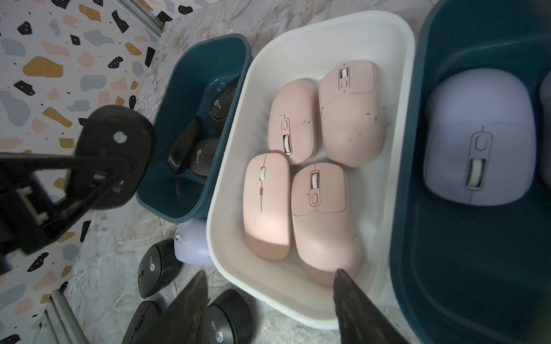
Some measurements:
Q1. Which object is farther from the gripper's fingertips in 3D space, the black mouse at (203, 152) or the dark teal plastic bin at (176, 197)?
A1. the dark teal plastic bin

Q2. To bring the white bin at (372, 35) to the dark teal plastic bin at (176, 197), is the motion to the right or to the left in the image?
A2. left

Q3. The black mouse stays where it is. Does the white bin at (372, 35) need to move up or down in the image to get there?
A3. down

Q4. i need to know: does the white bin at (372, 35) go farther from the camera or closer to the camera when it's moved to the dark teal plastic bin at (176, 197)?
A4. farther

